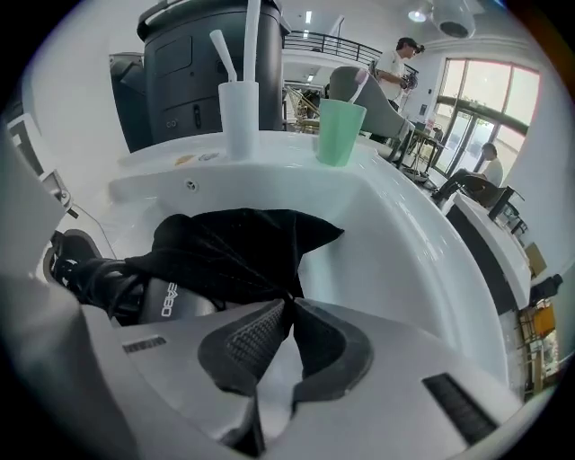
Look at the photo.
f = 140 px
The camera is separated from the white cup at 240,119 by 15 cm.
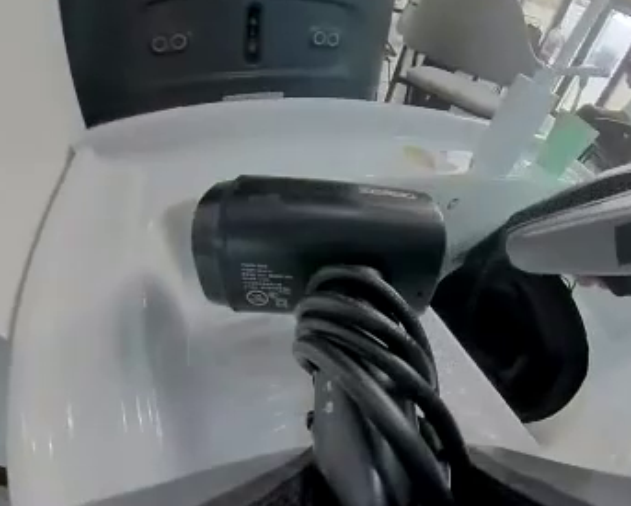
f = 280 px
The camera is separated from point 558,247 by 10 cm.
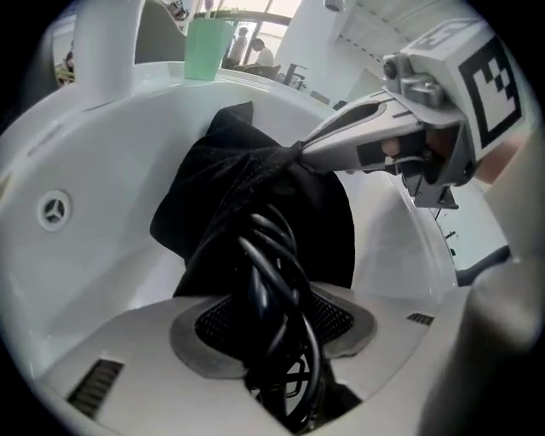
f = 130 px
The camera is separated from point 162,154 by 11 cm.
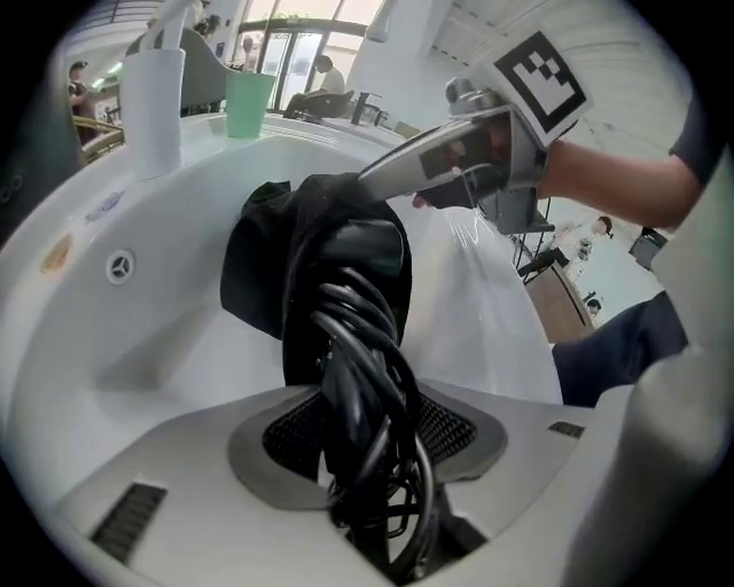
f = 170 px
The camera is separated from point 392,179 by 12 cm.
